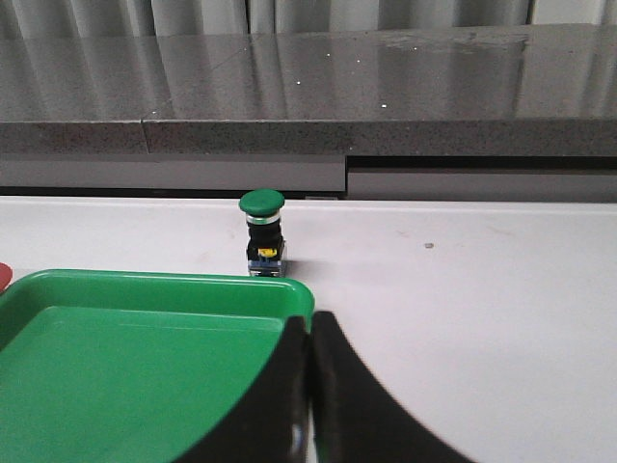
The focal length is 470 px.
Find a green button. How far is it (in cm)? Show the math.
Position in the image: (260, 203)
Edges: (239, 203), (283, 203)
Apparent size = 283 - 239 = 44 px
Actual size ~ 3.7 cm
Distance from the camera = focal length * actual size / apparent size = 470 * 3.7 / 44 = 39.5 cm
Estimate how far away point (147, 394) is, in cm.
31.9
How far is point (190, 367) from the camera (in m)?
0.339
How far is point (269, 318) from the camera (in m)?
0.380
